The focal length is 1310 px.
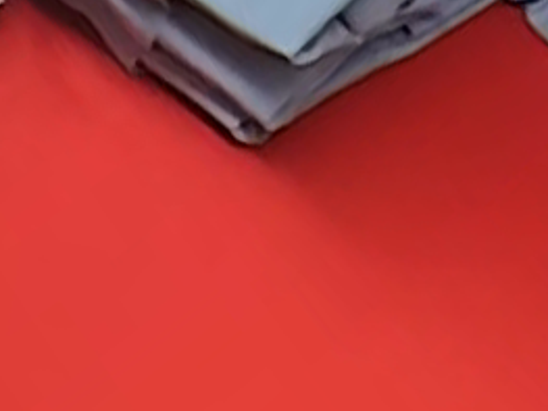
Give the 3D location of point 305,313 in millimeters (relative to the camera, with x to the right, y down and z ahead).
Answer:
(13, 46, 556)

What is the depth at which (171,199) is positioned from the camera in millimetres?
580

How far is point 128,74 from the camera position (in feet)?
2.096

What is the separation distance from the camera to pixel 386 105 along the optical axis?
2.164ft

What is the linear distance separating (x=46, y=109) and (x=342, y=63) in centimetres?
14.1

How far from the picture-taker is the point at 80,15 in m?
0.654

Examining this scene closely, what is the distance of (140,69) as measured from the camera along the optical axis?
636mm

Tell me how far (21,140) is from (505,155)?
23.5 centimetres

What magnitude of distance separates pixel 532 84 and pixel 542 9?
0.049m

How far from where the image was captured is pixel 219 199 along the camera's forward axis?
0.591 meters

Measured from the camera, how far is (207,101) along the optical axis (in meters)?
0.610

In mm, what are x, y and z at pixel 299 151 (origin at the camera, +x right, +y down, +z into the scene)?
(12, -26, 630)

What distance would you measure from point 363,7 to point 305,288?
5.25 inches

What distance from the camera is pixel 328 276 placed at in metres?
0.576

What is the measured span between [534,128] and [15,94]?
0.256m

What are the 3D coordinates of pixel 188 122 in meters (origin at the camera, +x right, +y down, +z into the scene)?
(-0.041, -0.040, 0.628)

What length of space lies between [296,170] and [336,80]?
5.3 centimetres

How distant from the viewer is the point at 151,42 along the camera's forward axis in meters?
0.612
